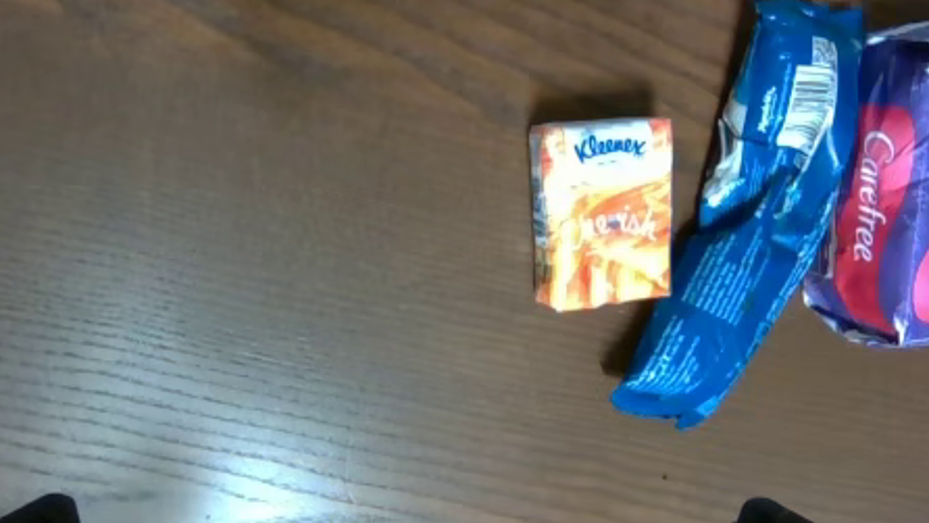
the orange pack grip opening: 5.5 cm
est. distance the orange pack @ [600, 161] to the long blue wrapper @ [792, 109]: 8.3 cm
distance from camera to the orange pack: 25.9 cm
